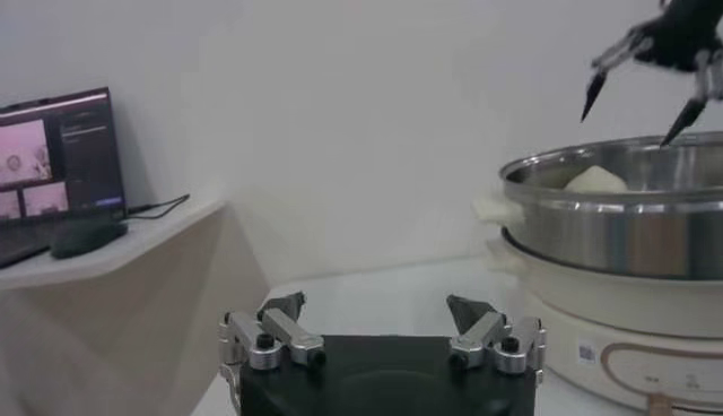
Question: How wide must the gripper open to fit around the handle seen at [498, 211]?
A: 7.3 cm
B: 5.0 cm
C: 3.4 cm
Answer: B

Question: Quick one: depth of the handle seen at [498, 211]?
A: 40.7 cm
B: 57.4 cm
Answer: A

